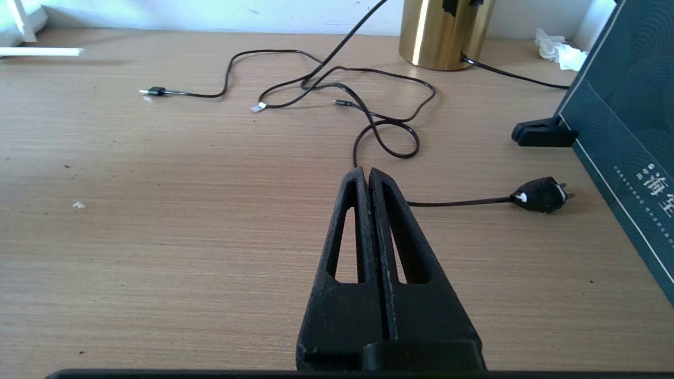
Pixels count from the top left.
Q1. Looking at this photo, what's the depth of the spot at 441,164?
Options: 35.3 centimeters | 17.7 centimeters | 8.9 centimeters | 70.4 centimeters
A1. 35.3 centimeters

Q2. Can you measure the spot at 138,17 to the spot at 350,56?
Options: 16.8 centimeters | 11.6 centimeters | 35.6 centimeters | 24.5 centimeters
A2. 35.6 centimeters

Q3. Give me the depth of the spot at 138,17.
Options: 54.5 centimeters | 36.0 centimeters
A3. 54.5 centimeters

Q4. Could you estimate how far the spot at 290,318 is from the camera?
Options: 13.1 centimeters | 23.9 centimeters
A4. 23.9 centimeters

Q5. Is the spot at 473,169 nearer the camera than the spot at 209,101 is?
Options: No | Yes
A5. Yes

Q6. Which one is deeper in the image, the spot at 350,56 or the spot at 206,323?
Options: the spot at 206,323 | the spot at 350,56
A6. the spot at 350,56

